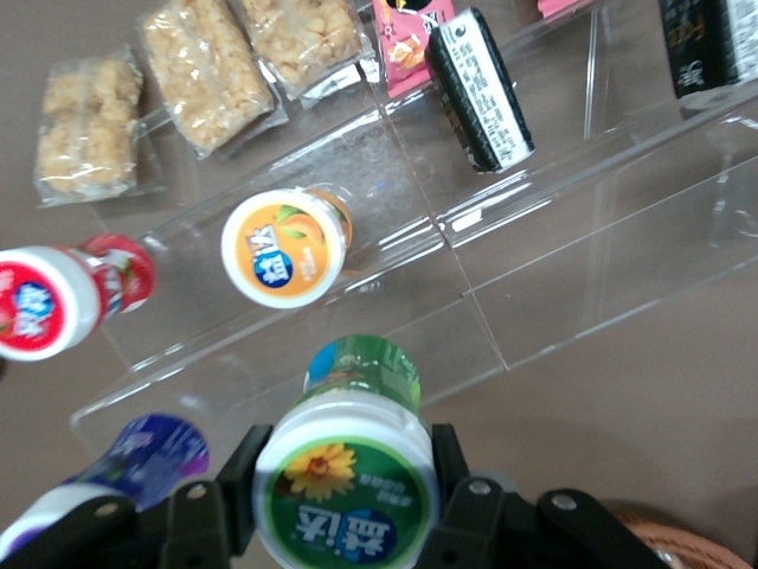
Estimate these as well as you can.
Determine whether the orange-lidded jar located at [286, 248] is narrower than 4 centimetres.
no
So how far away from us is the green gum located at [346, 486] in this picture? Answer in a sentence.
The scene depth at the green gum located at [346, 486] is 12.4 centimetres.
What's the range from the camera to the orange-lidded jar located at [286, 248]? Answer in a sentence.
The picture puts the orange-lidded jar located at [286, 248] at a depth of 20.7 centimetres.
